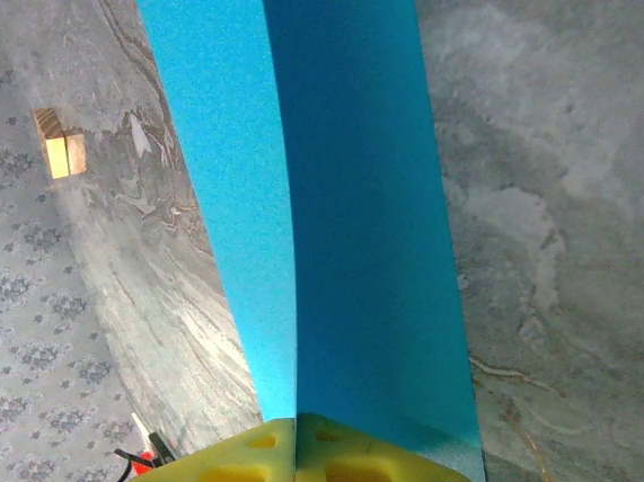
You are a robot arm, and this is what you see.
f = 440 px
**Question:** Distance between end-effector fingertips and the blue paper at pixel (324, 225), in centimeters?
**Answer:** Measured from the fingertips, the blue paper at pixel (324, 225) is 4.8 cm away.

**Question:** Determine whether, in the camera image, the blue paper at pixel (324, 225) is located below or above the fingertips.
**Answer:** The blue paper at pixel (324, 225) appears above the fingertips in the camera image.

